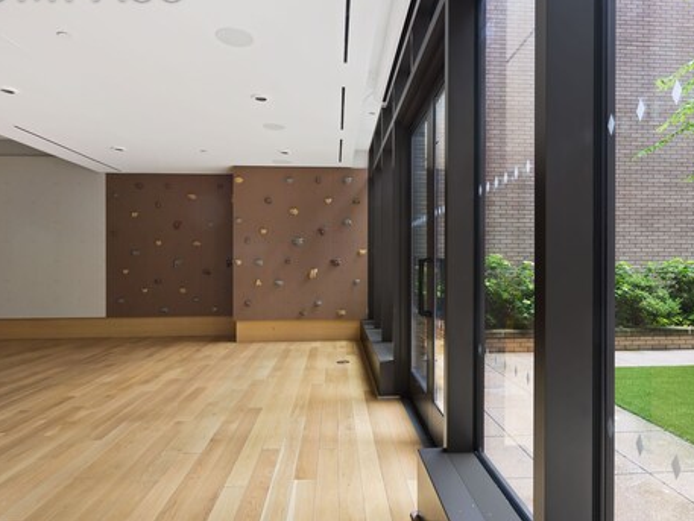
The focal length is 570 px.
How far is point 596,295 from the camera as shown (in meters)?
1.30

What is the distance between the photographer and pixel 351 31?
12.4 feet

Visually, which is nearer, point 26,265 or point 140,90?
point 140,90

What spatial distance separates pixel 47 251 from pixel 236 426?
24.1 ft

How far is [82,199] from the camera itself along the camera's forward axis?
10.1m

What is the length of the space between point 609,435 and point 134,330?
9.71 meters

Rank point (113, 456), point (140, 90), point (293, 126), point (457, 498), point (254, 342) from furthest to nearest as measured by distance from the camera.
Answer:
point (254, 342)
point (293, 126)
point (140, 90)
point (113, 456)
point (457, 498)

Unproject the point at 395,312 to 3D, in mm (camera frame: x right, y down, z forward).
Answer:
(435, 455, 4947)

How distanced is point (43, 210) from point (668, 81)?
10710 millimetres

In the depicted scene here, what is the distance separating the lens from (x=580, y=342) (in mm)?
1301

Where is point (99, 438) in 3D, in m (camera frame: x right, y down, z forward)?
(-1.69, 1.22, 4.05)

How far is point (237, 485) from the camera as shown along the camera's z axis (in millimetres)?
3058

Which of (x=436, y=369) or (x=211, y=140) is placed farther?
(x=211, y=140)

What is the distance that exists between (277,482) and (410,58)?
2.81 meters

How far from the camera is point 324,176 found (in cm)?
940

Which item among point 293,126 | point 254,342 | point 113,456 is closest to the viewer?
point 113,456

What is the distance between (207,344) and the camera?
8976 millimetres

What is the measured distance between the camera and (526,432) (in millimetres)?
1945

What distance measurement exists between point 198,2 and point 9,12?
3.76 feet

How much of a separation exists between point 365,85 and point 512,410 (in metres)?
3.61

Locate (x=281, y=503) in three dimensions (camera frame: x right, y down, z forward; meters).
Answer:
(-0.31, 1.19, 2.79)

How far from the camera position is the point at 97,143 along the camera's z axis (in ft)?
25.1

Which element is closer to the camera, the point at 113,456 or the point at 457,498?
the point at 457,498
